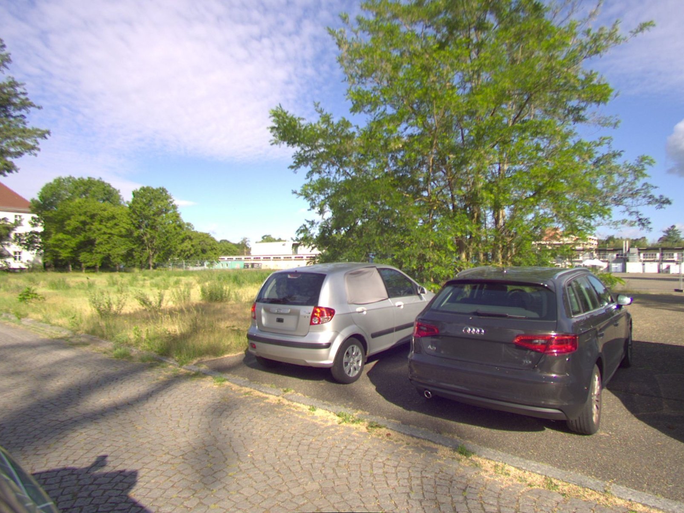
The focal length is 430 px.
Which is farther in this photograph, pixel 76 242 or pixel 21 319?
pixel 76 242

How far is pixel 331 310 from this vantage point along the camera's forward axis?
199 inches

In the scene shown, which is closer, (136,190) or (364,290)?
(364,290)

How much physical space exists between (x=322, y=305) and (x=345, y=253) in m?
5.17

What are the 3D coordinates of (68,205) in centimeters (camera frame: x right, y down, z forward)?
(-4075, -737, 6414)

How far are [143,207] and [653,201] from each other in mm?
53813

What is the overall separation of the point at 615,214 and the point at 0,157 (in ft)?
212

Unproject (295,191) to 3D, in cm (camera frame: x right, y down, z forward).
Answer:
(-138, -187, 1257)

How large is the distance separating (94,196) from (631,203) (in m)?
84.9

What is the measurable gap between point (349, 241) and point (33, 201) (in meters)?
89.4

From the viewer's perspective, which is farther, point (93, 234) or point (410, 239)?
point (93, 234)

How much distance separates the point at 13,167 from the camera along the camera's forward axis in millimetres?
50268

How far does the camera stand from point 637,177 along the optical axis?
9.92 meters

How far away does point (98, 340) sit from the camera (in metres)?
8.65

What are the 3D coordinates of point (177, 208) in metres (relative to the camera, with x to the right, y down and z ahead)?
(-22.43, -6.34, 58.60)

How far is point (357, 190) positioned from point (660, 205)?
1042 cm

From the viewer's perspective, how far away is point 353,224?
9.10m

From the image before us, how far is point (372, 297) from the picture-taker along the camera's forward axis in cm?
582

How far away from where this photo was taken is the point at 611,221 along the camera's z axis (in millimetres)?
12529

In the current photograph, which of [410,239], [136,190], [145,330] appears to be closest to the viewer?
[145,330]

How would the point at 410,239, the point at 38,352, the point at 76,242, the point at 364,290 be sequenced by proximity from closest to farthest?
the point at 364,290 < the point at 38,352 < the point at 410,239 < the point at 76,242

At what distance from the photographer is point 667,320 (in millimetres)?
9114

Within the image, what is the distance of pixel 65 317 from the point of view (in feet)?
37.4
